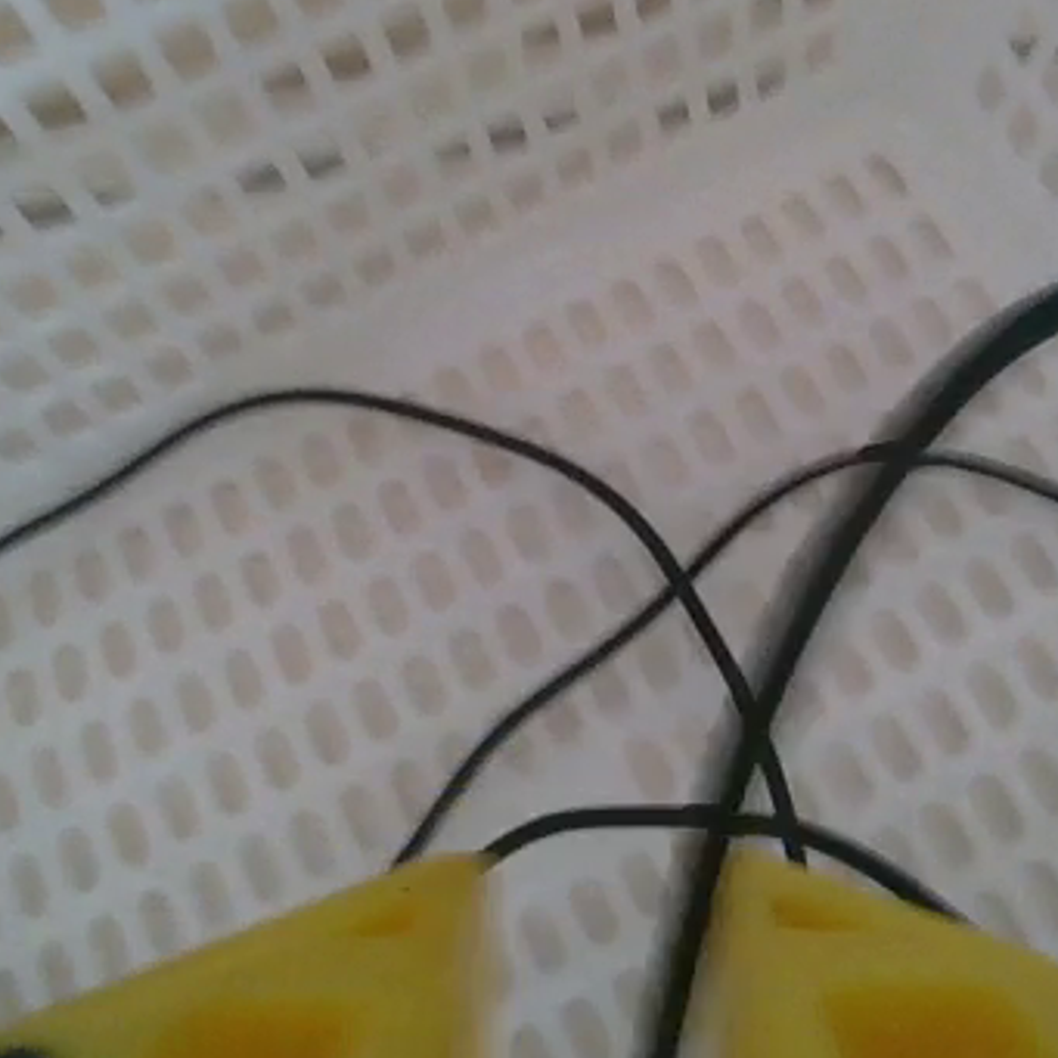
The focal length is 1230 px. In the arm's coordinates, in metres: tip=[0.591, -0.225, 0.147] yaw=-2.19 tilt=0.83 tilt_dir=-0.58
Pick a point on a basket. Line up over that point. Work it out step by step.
Basket: pixel (200, 94)
Where the gripper would land: (624, 937)
Gap right in the picture ≈ -0.061 m
Gap up in the picture ≈ 0.120 m
Picture right, in the arm's axes = (cos(yaw), sin(yaw)) = (cos(-2.19), sin(-2.19)) = (-0.580, -0.814)
Picture up, in the arm's axes = (-sin(yaw), cos(yaw)) = (0.814, -0.580)
Move = gap right * picture right + gap up * picture up = -0.061 * (-0.580, -0.814) + 0.120 * (0.814, -0.580) = (0.133, -0.020) m
New position = tip + move = (0.591, -0.225) + (0.133, -0.020) = (0.724, -0.245) m
Distance to move = sqrt(0.133^2 + (-0.020)^2) = 0.134 m
Lined up to begin with (within 0.02 m)? 0.134 >= 0.02, so no
